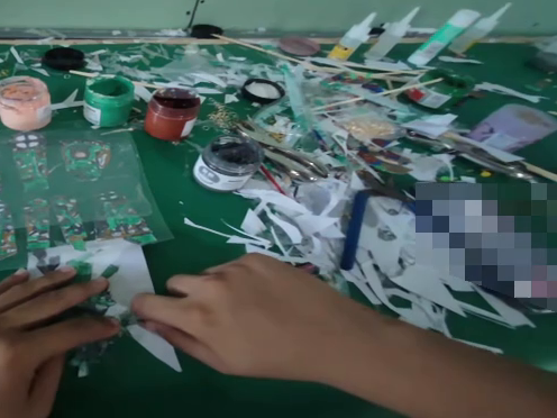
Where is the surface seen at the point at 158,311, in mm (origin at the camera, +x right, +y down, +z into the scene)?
(-71, 84, 224)

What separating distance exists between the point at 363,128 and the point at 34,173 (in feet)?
1.287

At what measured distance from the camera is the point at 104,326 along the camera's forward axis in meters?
0.224

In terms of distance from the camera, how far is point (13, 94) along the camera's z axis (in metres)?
0.292

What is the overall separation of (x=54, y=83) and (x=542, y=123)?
0.556 m

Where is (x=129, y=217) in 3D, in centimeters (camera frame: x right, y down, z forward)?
(-12.0, 1.3, 29.3)

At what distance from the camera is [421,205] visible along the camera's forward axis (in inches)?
17.62

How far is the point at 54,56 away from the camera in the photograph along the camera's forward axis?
1.276 feet

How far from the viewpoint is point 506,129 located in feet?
1.778

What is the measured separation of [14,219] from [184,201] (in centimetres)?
15.1

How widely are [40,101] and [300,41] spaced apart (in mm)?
493

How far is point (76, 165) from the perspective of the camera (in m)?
0.305

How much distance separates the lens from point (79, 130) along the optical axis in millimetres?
329

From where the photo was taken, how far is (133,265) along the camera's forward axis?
272 mm

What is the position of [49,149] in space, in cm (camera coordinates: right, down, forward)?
(-21.2, -7.2, 29.9)

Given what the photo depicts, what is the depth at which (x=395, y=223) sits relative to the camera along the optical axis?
41.7 centimetres

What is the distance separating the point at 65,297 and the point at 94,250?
5.3 cm
